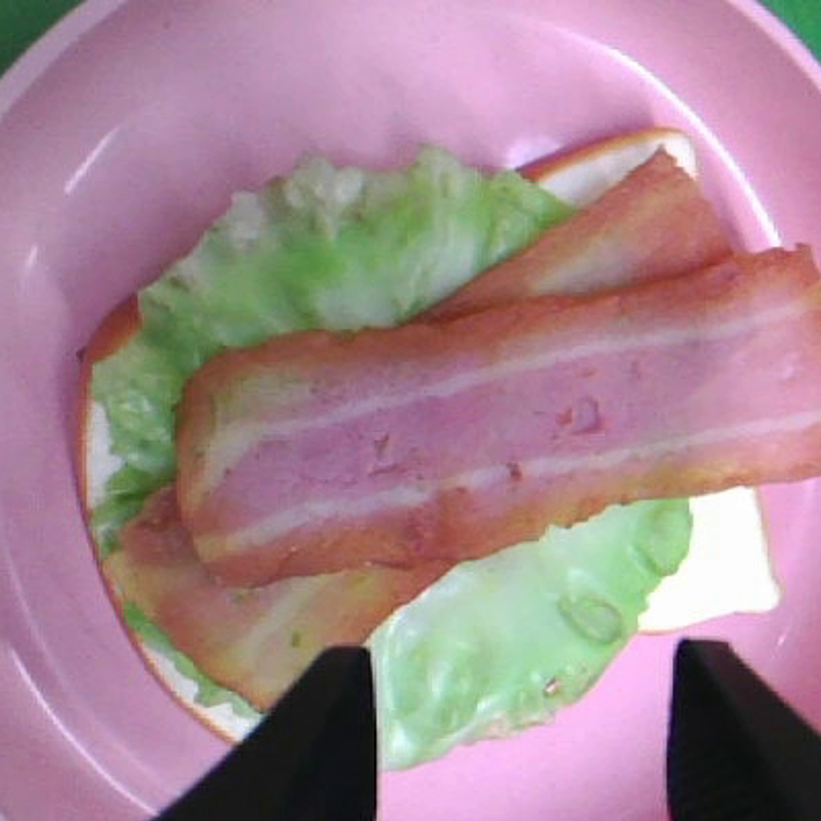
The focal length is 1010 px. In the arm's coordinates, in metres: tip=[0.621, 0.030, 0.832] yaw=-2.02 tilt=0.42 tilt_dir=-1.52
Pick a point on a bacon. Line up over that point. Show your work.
Bacon: at (414, 443)
Spot straight below the gripper: (373, 562)
Gap right in the picture ≈ 0.007 m
Gap up in the picture ≈ 0.021 m
Picture right, in the arm's axes = (cos(yaw), sin(yaw)) = (cos(-2.02), sin(-2.02)) = (-0.434, -0.901)
Picture up, in the arm's axes = (-sin(yaw), cos(yaw)) = (0.901, -0.434)
Move = gap right · picture right + gap up · picture up = 0.007 · (-0.434, -0.901) + 0.021 · (0.901, -0.434) = (0.016, -0.015) m
Target = tip + move = (0.621, 0.030) + (0.016, -0.015) = (0.637, 0.015) m
Distance to move = √(0.016² + (-0.015)²) = 0.022 m
Lined up before moving (within 0.02 m)? 0.022 ≥ 0.02, so no
